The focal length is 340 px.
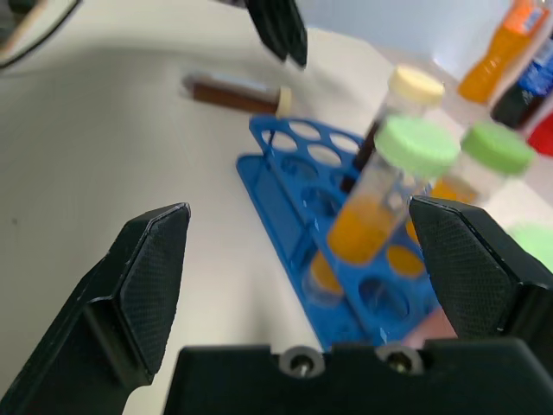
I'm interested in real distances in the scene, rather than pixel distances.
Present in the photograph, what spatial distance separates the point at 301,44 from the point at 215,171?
0.503 ft

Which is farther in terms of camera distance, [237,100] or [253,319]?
[237,100]

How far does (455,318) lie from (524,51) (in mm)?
752

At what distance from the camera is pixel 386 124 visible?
5.96 inches

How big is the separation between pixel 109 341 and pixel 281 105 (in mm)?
329

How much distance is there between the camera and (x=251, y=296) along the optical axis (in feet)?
0.663

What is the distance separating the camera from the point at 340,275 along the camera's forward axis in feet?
0.575

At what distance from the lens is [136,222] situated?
8.0 cm

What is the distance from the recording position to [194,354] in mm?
50

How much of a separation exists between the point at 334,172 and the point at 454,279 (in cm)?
17.6

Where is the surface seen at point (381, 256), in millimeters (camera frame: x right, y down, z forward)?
(61, 27, 194)

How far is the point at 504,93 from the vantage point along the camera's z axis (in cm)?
62.6

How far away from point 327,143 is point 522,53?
1.915 feet

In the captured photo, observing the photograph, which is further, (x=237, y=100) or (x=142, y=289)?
(x=237, y=100)

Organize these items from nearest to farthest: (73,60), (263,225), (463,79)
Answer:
(263,225) → (73,60) → (463,79)

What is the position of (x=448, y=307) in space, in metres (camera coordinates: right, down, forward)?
(0.043, 0.024, 0.084)

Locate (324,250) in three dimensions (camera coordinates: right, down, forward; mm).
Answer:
(28, 23, 187)

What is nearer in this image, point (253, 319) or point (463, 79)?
point (253, 319)

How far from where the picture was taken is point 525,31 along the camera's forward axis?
0.597 m

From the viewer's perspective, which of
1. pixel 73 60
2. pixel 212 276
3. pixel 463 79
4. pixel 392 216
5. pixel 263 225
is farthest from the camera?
pixel 463 79

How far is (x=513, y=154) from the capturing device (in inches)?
6.63

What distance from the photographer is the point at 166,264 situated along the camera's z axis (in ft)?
0.274

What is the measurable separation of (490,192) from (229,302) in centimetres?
15.4
